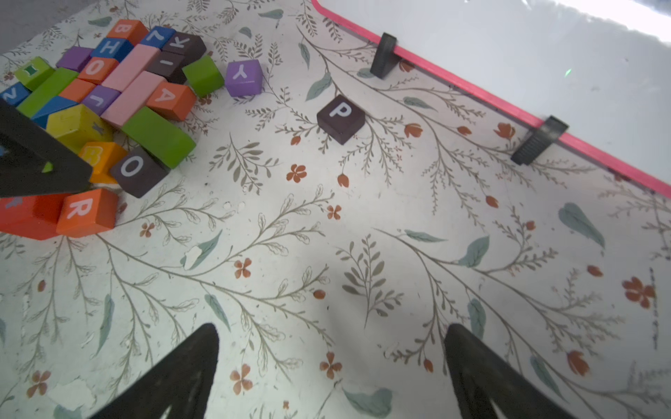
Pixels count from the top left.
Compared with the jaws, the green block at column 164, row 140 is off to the left.
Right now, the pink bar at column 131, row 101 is 0.271 m from the gripper tips.
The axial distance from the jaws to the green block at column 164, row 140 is 0.138 m.
